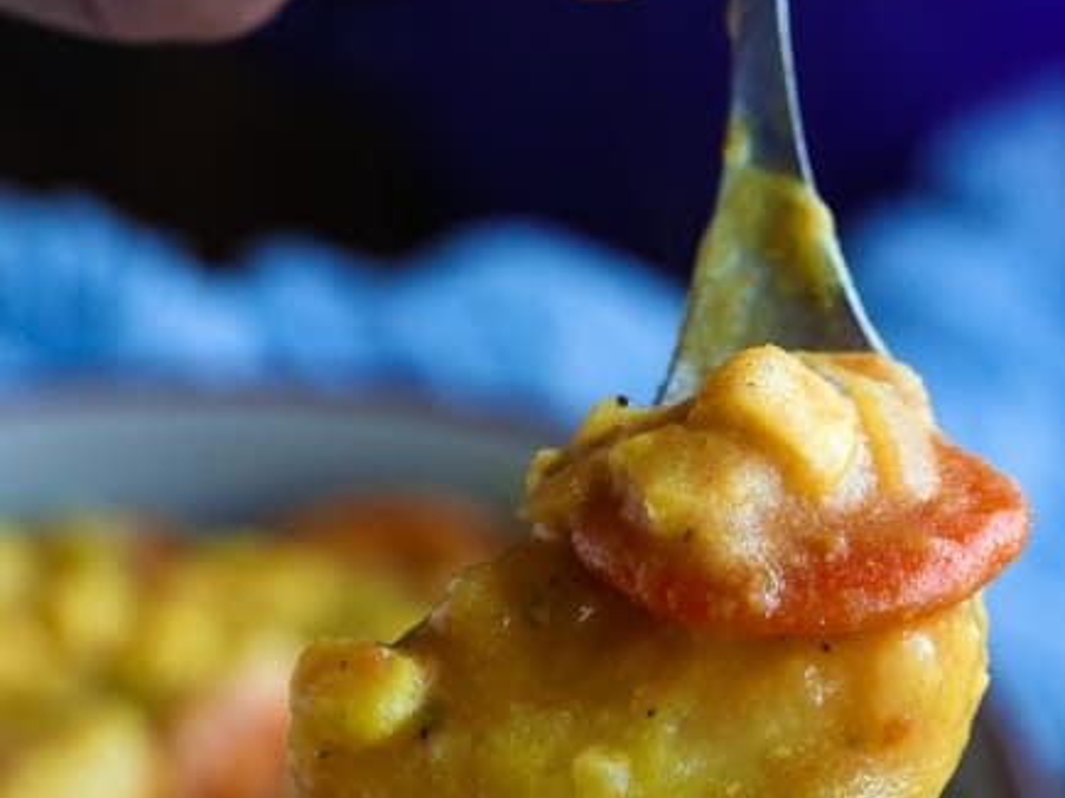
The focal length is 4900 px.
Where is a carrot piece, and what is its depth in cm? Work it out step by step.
Location: (825, 561)
Edges: (595, 575), (1026, 536)
Span in the image = √((1026 - 595)² + (575 - 536)²) = 433 px
Real span ≈ 3.0 cm
Depth = focal length × real span / span in the image = 4900 × 3.0 / 433 = 33.9 cm
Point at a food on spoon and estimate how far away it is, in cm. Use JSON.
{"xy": [683, 639], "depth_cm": 34.6}
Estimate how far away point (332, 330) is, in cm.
66.2
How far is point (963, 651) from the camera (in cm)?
34.6
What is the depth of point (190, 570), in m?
0.560
